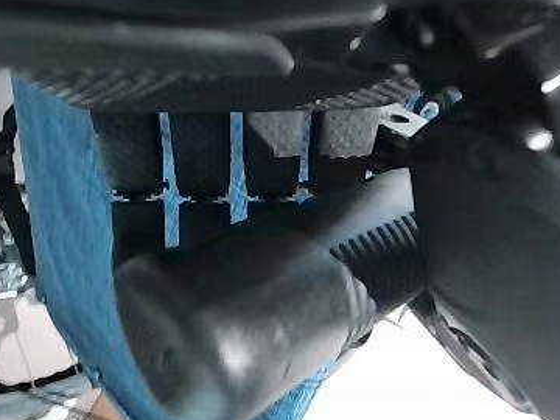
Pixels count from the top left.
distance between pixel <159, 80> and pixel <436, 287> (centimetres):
7.2
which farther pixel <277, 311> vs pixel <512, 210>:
pixel <277, 311>
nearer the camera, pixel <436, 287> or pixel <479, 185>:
pixel <479, 185>
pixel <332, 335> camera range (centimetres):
10.7
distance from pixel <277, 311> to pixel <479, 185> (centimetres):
4.8
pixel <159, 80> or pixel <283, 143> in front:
pixel <159, 80>
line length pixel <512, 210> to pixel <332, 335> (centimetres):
4.8
